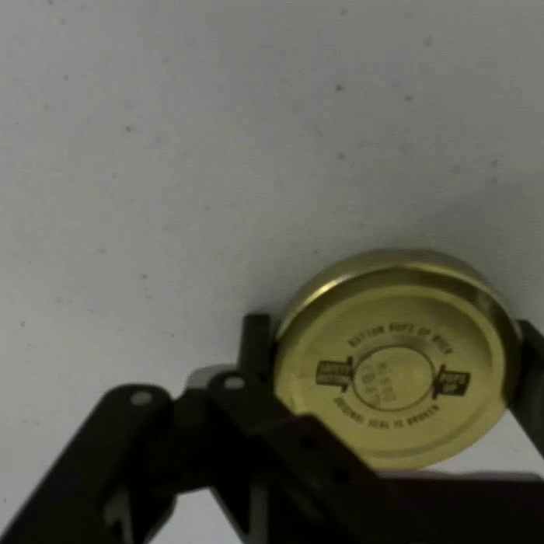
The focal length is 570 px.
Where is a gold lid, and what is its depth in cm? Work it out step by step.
Pixel: (398, 352)
Endpoints: (306, 286), (497, 420)
Size in the image = sqrt((497 - 306)^2 + (420 - 286)^2) = 233 px
Physical size: about 6.4 cm
Depth = focal length * physical size / size in the image = 570 * 6.4 / 233 = 15.7 cm
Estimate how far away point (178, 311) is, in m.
0.161
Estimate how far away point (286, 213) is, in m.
0.147
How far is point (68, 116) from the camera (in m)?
0.133
